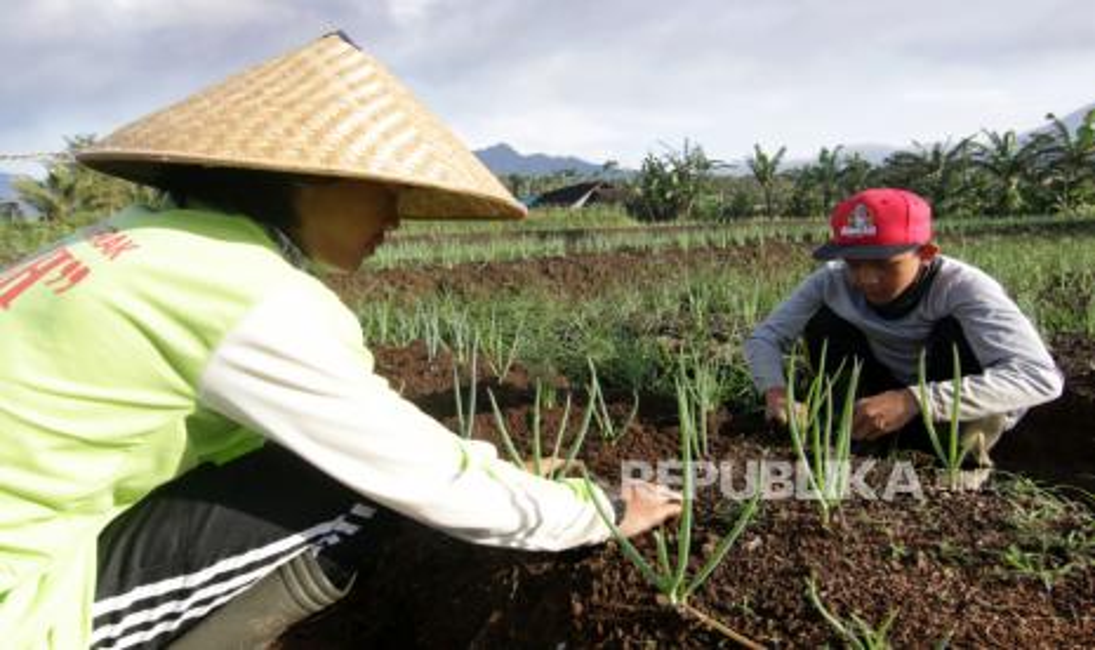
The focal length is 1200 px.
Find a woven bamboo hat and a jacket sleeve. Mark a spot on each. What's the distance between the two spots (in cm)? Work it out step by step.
Woven bamboo hat: at (314, 133), depth ≈ 121.6 cm
Jacket sleeve: at (380, 429), depth ≈ 115.0 cm
Gap across the image ≈ 30.5 cm
Depth gap = 121.6 - 115.0 = 6.6 cm
Straight-line distance = sqrt(gap across the image^2 + depth gap^2) = sqrt(30.5^2 + 6.6^2) = 31.2 cm
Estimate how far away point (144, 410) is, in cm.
114.2
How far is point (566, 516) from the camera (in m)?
1.26
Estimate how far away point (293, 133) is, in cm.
120.8
